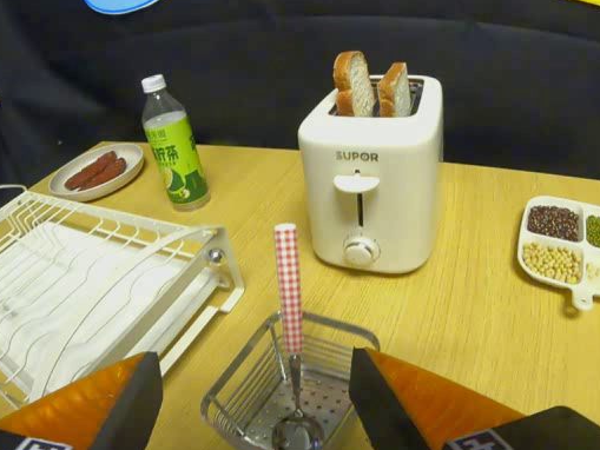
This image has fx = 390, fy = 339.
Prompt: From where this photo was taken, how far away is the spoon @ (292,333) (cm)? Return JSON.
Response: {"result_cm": 21.8}

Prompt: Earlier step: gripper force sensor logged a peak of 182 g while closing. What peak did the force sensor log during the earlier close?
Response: It logged a peak of 182 g.

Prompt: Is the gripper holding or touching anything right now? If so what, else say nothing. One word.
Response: Nothing

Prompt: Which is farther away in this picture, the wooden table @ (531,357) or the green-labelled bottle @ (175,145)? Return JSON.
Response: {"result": "green-labelled bottle"}

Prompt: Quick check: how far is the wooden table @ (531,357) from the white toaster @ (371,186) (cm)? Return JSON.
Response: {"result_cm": 21.1}

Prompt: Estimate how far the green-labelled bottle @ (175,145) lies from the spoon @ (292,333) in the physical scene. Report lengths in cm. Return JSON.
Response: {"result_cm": 33.0}

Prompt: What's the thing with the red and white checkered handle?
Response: It's a spoon with a metal bowl.

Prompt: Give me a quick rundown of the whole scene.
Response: A wooden table holds a white toaster with bread in it, a white wire rack, a bottle, a dish of reddish-brown food and a sectioned tray of beans or grains. A metal wire basket sits near the gripper with a spoon in it. Behind the table is a dark backdrop.

